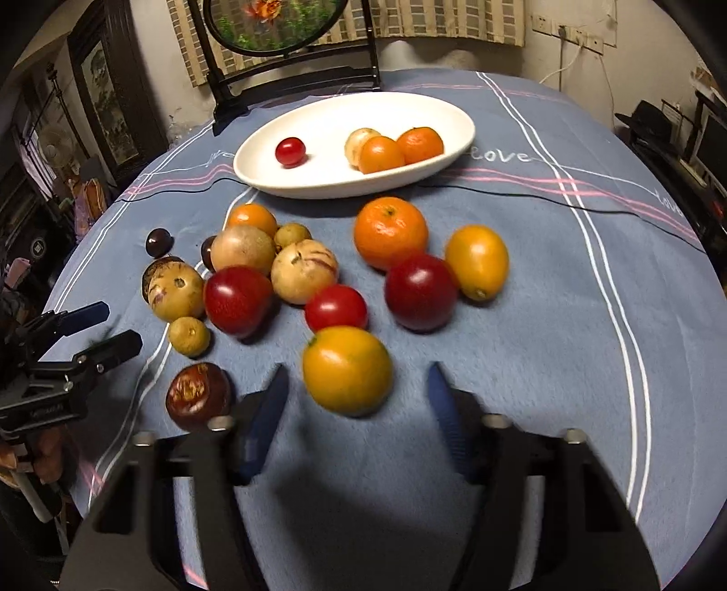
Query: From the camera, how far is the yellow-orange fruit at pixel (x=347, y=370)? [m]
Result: The depth is 0.10 m.
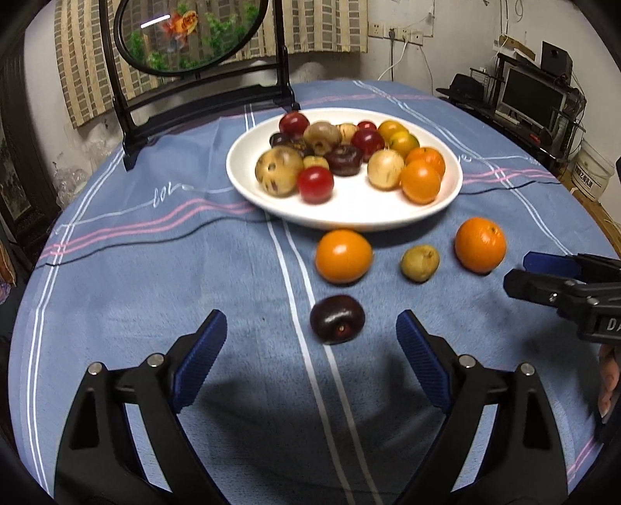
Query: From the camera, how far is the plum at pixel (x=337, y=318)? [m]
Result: The depth is 0.13 m.
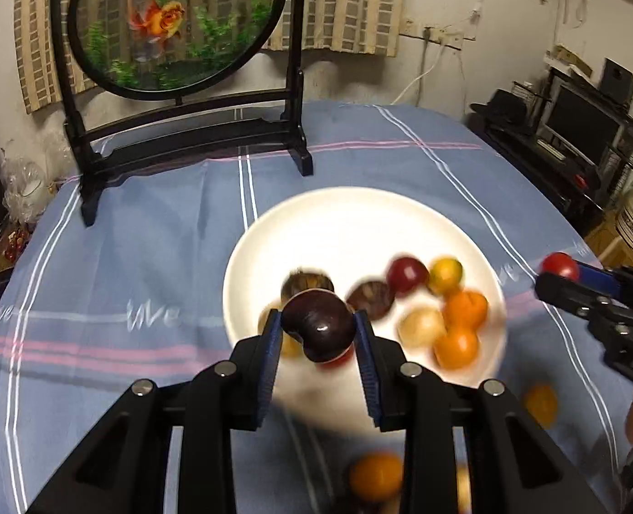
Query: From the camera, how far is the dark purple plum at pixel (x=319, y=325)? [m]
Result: The depth is 0.11 m.
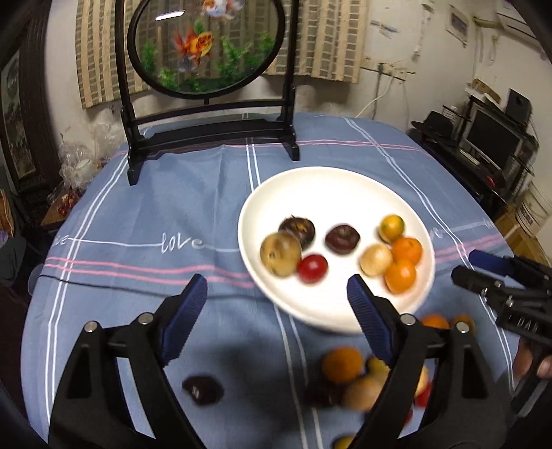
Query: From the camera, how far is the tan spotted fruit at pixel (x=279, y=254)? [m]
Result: The depth is 0.21 m.
